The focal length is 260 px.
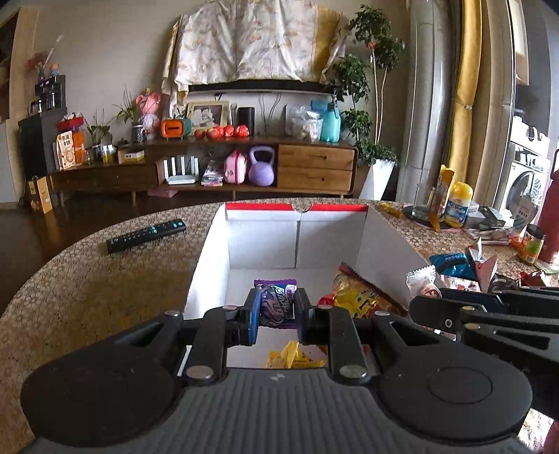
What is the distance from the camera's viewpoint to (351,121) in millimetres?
1602

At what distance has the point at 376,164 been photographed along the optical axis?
5.069 feet

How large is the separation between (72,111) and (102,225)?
124.5 centimetres

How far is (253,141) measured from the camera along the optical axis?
157.4 centimetres

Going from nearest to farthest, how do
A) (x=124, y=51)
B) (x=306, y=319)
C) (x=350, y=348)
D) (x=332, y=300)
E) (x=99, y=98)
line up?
(x=350, y=348) → (x=306, y=319) → (x=332, y=300) → (x=124, y=51) → (x=99, y=98)

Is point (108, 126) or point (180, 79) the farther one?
point (108, 126)

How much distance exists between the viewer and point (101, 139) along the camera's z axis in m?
1.734

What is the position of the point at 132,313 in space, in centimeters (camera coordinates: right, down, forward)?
(-18.3, 10.2, 28.3)

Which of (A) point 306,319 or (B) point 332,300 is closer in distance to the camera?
(A) point 306,319

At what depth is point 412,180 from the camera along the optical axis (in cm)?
158.6

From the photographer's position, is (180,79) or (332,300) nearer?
(332,300)

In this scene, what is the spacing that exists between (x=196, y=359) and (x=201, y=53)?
6.388 ft

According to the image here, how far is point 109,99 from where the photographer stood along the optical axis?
1.598m

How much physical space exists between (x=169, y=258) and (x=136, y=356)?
35.8 centimetres

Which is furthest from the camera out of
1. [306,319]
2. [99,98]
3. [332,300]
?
[99,98]

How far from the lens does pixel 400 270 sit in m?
0.265

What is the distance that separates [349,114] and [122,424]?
1.827m

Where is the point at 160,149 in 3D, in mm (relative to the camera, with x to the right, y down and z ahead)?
(-810, -580, 1635)

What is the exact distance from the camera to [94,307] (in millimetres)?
278

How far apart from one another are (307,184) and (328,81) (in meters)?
0.708

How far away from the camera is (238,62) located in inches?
56.93

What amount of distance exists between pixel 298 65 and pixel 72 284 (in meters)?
1.724

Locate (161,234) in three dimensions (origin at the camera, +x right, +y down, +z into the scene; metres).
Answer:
(-0.209, 0.004, 0.443)
